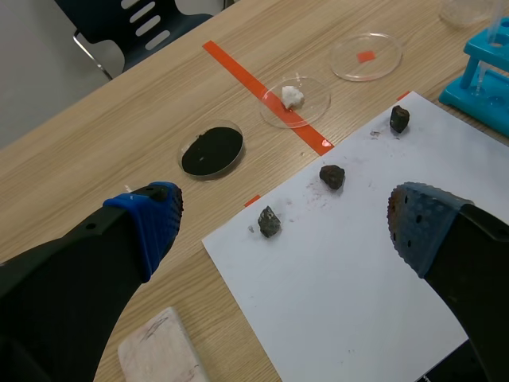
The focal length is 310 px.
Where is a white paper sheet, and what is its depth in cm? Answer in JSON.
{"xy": [336, 309], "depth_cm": 26.8}
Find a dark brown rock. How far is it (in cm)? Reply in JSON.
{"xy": [331, 174], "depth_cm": 31.8}
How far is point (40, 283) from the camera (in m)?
0.062
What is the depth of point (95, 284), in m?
0.078
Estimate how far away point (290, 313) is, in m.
0.276
